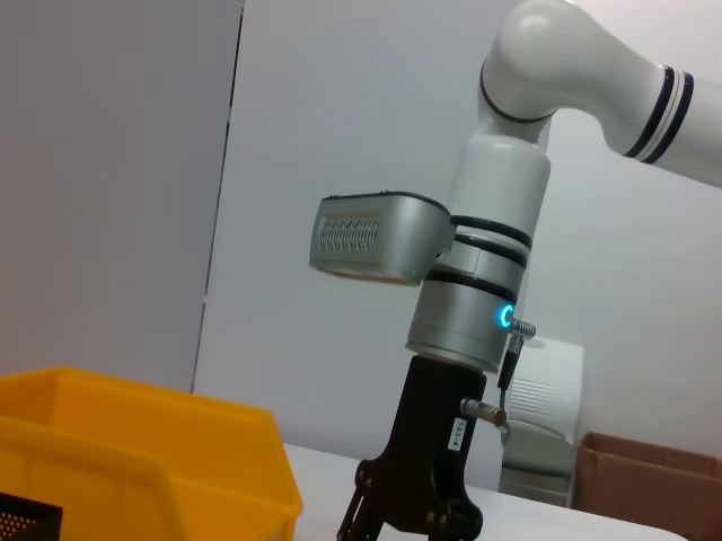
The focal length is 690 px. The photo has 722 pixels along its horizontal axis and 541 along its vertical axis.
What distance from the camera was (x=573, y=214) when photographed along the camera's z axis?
297.9 centimetres

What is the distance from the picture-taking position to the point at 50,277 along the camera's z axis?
61.9 centimetres

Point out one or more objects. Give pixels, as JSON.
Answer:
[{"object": "trash can", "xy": [137, 452]}]

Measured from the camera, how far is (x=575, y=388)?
9.548 ft

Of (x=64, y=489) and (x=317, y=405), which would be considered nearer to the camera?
(x=64, y=489)

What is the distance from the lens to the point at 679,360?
9.567 feet

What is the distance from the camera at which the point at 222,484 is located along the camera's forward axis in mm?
493

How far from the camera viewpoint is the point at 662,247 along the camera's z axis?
9.545 ft

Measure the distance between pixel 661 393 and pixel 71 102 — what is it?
2866 mm

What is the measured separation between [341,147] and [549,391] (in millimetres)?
2291

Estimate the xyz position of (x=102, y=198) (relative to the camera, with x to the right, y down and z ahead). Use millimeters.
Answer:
(-245, -73, 674)

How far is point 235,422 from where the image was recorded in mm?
495

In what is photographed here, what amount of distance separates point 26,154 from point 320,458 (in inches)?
18.09

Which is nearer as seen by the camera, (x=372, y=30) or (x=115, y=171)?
(x=115, y=171)

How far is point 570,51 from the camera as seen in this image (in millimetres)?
408

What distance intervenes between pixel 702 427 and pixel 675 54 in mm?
1517

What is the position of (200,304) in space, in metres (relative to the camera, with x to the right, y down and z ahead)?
(-0.202, 0.041, 0.904)

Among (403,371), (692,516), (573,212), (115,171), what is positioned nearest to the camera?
(115,171)
